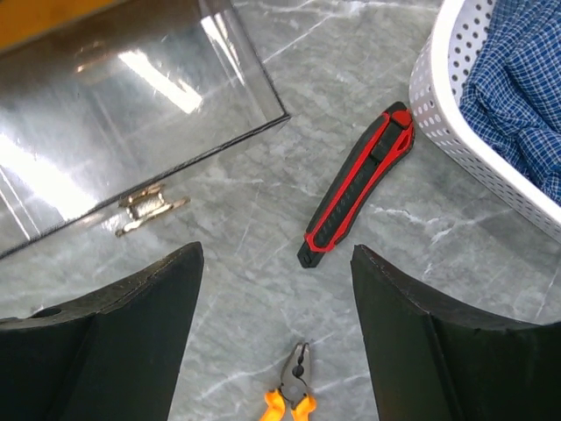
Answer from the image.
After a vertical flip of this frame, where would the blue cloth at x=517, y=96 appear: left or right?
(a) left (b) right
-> b
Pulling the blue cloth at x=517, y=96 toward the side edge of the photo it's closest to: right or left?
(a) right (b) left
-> a
